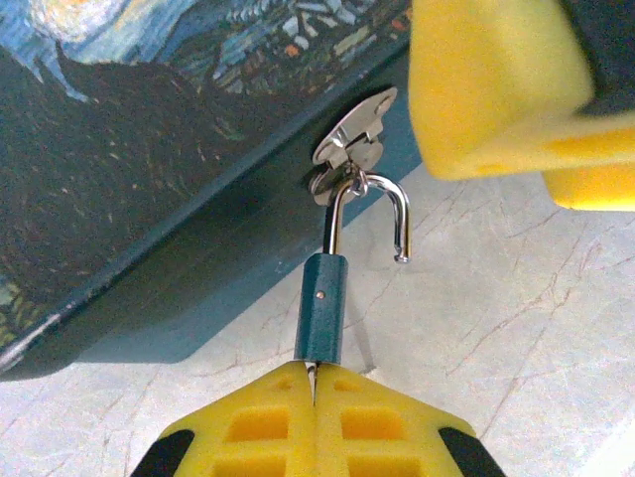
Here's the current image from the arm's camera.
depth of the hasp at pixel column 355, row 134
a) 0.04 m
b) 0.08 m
b
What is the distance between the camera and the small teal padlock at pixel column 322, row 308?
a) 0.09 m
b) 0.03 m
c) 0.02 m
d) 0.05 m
a
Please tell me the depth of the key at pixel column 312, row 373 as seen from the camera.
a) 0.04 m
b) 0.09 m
b
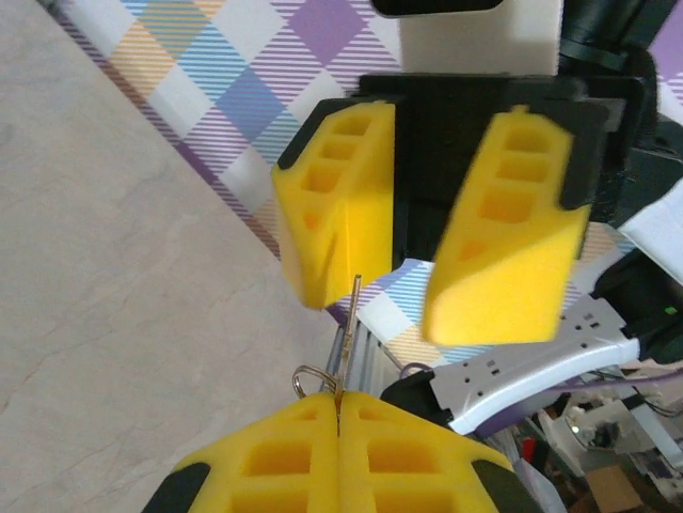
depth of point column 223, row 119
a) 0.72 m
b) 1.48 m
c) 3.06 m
a
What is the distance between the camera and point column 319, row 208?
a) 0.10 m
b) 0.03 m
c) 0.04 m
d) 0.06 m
a
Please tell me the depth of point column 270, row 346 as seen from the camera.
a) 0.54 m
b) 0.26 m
a
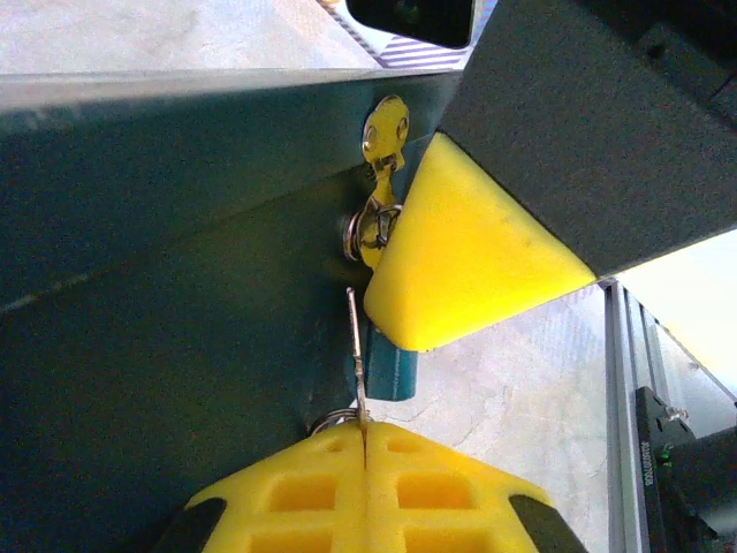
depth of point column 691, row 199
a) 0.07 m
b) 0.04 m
a
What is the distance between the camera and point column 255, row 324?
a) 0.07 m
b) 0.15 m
a
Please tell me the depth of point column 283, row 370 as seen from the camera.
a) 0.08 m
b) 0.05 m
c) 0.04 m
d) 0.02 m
a
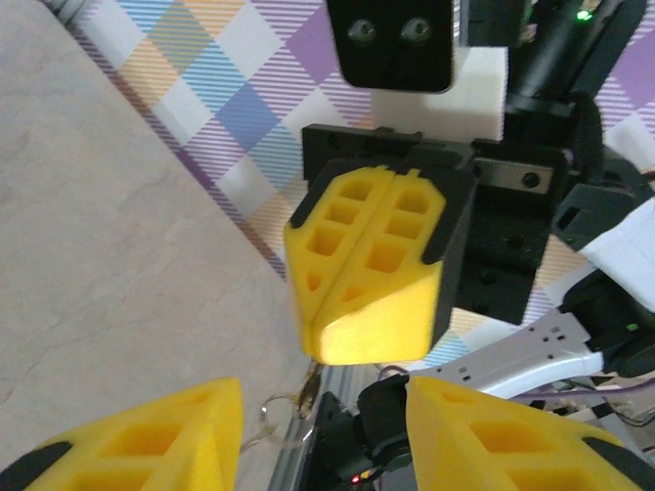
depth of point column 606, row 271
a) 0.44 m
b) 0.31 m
b
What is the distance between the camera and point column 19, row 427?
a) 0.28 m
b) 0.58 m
a
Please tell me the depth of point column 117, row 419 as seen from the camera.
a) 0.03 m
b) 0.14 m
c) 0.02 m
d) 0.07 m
d
